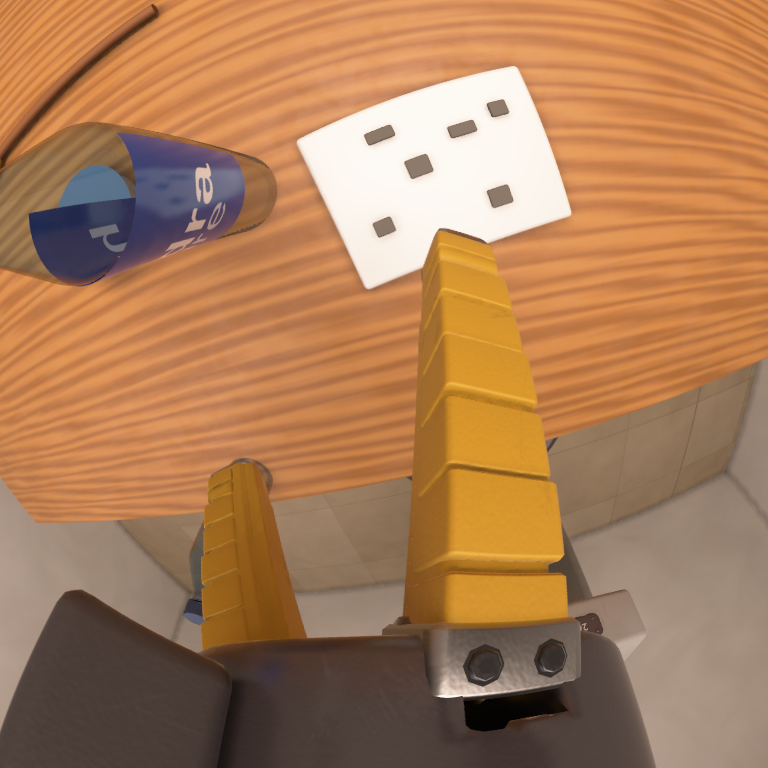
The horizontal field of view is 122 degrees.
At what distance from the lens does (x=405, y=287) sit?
13.39 inches

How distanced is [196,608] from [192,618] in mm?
16

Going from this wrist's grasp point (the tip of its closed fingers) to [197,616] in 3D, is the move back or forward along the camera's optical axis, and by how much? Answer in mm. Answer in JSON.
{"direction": "forward", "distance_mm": 117}

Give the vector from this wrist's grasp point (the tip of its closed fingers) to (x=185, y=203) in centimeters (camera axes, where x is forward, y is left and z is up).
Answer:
(0.4, 10.2, 11.0)

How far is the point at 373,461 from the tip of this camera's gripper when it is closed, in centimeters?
31.3

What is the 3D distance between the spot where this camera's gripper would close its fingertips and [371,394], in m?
0.258

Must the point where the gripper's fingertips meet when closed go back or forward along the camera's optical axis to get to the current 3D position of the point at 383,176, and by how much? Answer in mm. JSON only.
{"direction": "forward", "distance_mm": 141}

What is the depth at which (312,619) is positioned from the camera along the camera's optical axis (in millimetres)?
1697

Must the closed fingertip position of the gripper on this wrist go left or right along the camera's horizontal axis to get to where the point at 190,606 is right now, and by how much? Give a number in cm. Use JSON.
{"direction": "left", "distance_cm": 18.7}

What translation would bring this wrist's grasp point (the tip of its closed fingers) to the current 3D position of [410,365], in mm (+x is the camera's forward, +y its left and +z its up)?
(240, -24, 40)

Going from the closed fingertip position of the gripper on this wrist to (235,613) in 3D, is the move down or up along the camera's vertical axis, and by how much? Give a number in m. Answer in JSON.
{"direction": "down", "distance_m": 0.039}

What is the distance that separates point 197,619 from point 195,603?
1.7 cm

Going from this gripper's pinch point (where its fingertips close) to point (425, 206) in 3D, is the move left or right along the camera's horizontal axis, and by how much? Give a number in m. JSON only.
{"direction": "right", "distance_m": 0.033}

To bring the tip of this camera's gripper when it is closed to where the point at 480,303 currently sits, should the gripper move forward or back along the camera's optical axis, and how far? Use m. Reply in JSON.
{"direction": "back", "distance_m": 0.066}

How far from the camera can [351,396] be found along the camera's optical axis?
0.398m

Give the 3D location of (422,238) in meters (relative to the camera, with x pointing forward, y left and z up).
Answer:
(0.308, -0.035, 0.132)

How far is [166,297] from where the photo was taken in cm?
33.8

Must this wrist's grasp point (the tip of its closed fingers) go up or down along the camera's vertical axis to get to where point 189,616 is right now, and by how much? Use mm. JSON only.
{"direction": "down", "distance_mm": 201}

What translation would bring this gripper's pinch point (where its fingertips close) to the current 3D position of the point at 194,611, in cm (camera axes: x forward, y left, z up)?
(11.8, 18.1, -19.2)

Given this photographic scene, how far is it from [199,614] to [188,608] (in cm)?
1.4
